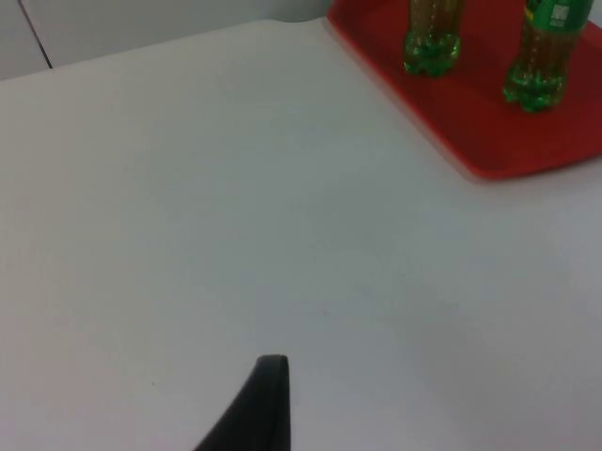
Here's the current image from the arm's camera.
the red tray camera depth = 0.603 m
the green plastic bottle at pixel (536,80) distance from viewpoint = 0.570 m
